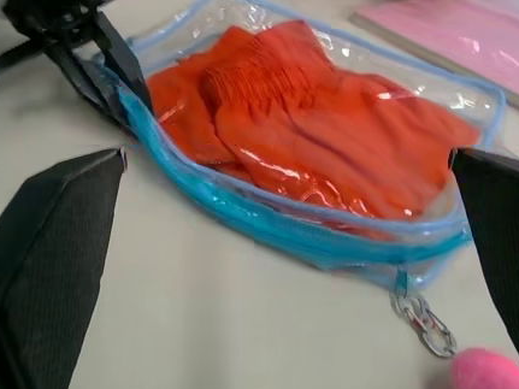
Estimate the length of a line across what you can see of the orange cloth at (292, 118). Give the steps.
Real span ~ 18.8 cm
Edges: (191, 56), (431, 202)
Apparent span = sqrt((431 - 191)**2 + (202 - 56)**2) = 281 px
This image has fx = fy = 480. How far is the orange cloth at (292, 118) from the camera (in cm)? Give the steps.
Distance = focal length * real span / apparent span = 480 * 18.8 / 281 = 32.1 cm
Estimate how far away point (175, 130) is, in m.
0.288
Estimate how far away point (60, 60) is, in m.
0.285
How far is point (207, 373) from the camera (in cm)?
18.9
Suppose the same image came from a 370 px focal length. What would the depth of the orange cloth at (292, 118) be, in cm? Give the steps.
Distance = focal length * real span / apparent span = 370 * 18.8 / 281 = 24.8 cm
